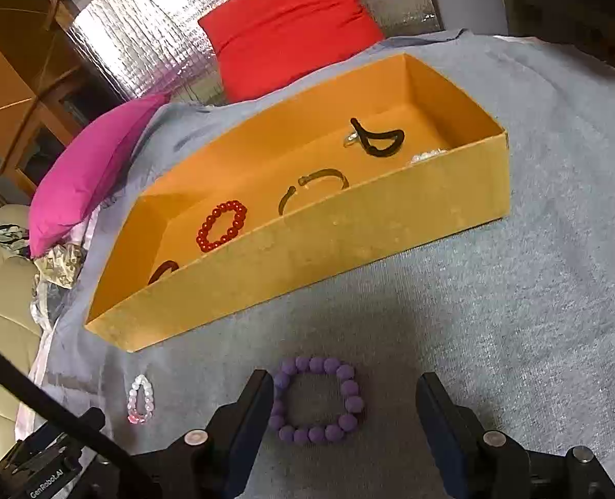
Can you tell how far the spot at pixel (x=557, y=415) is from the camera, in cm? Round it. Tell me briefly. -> Estimated at 10cm.
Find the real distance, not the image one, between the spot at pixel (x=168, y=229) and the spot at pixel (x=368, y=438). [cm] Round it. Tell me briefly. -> About 36cm apart.
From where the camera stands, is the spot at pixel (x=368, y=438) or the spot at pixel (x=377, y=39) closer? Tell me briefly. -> the spot at pixel (x=368, y=438)
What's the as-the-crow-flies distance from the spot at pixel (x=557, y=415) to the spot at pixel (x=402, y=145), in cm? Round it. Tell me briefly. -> About 23cm, straight-line.
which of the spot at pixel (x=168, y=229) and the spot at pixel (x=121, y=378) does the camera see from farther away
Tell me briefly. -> The spot at pixel (x=168, y=229) is further away.
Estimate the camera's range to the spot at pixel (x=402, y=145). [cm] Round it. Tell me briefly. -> It's roughly 26cm from the lens.
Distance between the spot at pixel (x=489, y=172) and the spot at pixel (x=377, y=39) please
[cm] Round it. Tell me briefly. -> About 63cm apart.
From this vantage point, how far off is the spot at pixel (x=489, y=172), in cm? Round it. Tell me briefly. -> Depth: 15cm.
